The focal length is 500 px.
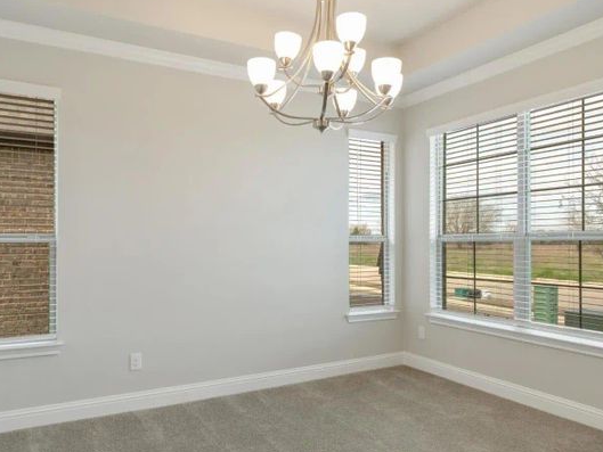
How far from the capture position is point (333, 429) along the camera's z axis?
3.33 metres

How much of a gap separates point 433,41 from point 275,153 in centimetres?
157

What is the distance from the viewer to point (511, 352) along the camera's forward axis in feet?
13.1

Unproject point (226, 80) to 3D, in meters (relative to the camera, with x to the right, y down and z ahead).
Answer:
(-0.62, -1.19, 4.16)

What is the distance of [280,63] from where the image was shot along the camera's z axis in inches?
101

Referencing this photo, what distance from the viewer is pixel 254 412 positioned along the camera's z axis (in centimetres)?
364

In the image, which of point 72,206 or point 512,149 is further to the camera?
point 512,149

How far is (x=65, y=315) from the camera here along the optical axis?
344 cm

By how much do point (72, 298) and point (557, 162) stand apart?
3639 millimetres

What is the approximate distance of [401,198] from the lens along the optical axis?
5.10 m

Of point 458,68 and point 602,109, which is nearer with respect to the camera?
point 602,109

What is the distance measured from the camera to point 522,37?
3.68m

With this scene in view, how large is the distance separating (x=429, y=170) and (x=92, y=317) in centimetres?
321

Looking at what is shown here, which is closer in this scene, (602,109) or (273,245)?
(602,109)

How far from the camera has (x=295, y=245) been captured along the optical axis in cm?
446

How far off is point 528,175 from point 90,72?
133 inches

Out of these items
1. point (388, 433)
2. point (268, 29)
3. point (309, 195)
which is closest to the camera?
point (388, 433)

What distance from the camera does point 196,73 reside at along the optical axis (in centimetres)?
402

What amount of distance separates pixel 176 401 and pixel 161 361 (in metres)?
0.34

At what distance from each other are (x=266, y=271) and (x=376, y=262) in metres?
1.27

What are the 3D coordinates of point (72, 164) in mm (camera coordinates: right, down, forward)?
(-1609, -427, 3493)

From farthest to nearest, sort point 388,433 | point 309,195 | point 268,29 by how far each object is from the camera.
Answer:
point 309,195
point 268,29
point 388,433

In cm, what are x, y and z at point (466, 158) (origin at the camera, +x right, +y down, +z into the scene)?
(146, -59, 451)
